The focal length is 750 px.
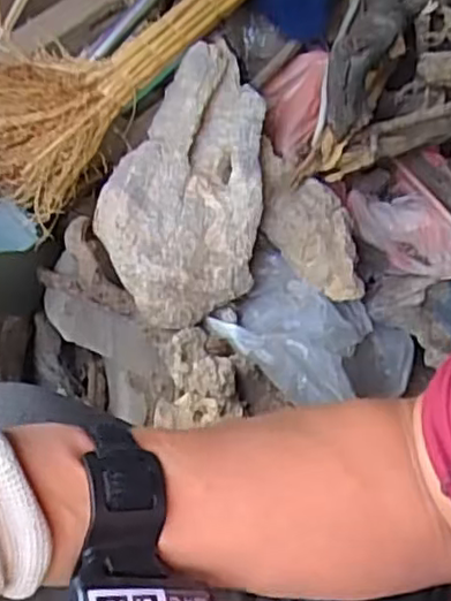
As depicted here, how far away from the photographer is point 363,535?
0.361 metres

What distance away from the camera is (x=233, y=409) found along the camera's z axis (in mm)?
599

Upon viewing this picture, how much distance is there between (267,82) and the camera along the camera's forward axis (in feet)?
2.454

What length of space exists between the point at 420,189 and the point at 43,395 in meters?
0.506

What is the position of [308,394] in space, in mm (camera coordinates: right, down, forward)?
(68, 77, 628)

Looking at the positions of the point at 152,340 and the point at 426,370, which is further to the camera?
the point at 426,370

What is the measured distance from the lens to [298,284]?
0.696 m

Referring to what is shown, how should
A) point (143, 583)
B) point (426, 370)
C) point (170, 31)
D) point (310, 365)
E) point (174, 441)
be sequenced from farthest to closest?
point (426, 370)
point (170, 31)
point (310, 365)
point (174, 441)
point (143, 583)

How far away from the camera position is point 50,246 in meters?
0.668

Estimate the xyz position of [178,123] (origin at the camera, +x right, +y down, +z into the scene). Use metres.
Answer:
(-0.045, -0.169, 0.703)

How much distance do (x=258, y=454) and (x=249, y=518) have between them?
0.095 feet

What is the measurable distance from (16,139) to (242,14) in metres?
0.274

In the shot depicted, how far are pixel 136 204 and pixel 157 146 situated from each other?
66mm

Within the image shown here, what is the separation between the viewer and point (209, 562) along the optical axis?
1.146ft

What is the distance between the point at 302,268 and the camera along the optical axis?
0.684m

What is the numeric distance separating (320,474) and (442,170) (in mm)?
522

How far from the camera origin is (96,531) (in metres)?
0.321

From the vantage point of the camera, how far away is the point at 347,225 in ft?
2.204

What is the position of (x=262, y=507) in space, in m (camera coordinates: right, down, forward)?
(0.017, 0.094, 0.351)

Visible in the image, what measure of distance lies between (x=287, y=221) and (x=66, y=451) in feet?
1.300

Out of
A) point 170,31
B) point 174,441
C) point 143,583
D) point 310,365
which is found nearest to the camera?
point 143,583

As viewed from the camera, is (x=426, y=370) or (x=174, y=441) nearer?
(x=174, y=441)

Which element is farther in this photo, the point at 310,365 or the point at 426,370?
the point at 426,370
